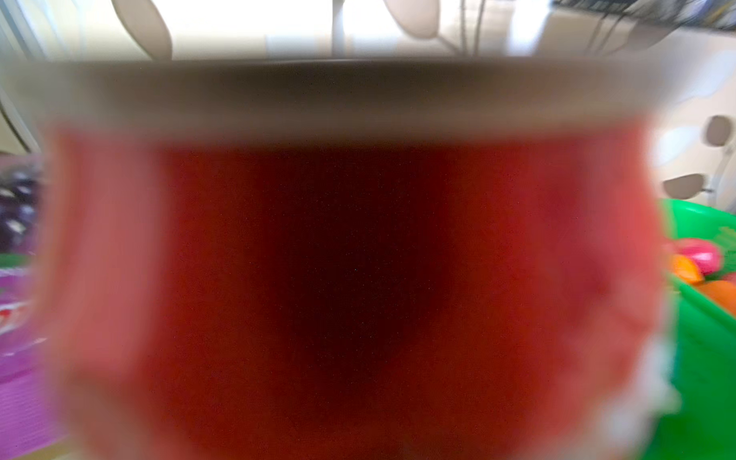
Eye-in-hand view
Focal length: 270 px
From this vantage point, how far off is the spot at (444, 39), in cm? approximately 33.7 centimetres
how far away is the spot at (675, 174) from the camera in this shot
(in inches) approximately 20.2 inches
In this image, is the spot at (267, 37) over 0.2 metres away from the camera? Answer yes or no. yes
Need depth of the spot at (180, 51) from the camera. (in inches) approximately 12.0 inches
